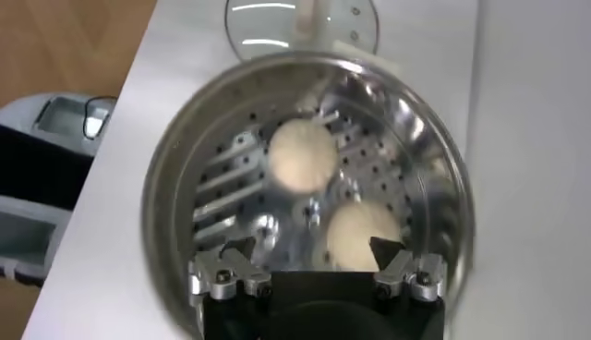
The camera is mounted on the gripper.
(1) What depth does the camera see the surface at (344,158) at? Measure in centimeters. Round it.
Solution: 35 cm
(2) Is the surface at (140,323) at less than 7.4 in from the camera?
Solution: No
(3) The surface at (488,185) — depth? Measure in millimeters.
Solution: 524 mm
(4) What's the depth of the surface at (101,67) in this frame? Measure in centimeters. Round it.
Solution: 120 cm
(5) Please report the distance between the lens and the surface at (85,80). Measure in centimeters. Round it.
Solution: 118 cm
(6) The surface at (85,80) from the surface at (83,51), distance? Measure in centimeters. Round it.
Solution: 13 cm
